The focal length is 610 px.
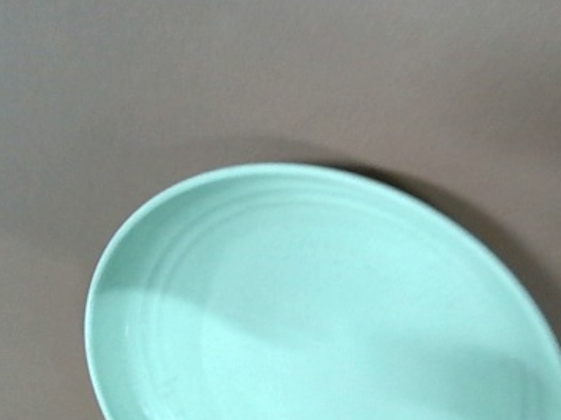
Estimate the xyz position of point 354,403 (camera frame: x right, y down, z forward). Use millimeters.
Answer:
(31, 83, 253)

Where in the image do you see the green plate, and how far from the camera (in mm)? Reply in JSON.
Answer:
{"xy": [324, 305], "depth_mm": 242}

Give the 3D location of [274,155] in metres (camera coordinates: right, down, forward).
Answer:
(-0.002, -0.020, 0.233)

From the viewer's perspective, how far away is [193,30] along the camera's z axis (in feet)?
0.75

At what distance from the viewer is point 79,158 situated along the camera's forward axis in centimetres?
26.8

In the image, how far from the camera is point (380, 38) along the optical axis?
8.01 inches

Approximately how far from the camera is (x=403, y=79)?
0.670ft

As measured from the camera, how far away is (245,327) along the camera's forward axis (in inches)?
10.29

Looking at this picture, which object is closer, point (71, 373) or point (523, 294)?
point (523, 294)

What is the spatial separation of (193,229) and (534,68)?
0.456 feet

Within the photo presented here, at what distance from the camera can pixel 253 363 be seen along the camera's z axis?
0.27 metres

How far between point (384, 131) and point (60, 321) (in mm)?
188

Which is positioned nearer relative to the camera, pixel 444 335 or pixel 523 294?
pixel 523 294

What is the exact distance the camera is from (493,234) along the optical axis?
208 millimetres

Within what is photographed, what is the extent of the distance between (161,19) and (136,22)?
11 millimetres

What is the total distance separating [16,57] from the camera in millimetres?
264

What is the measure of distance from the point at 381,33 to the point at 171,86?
0.08m

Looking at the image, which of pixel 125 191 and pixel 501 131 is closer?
pixel 501 131
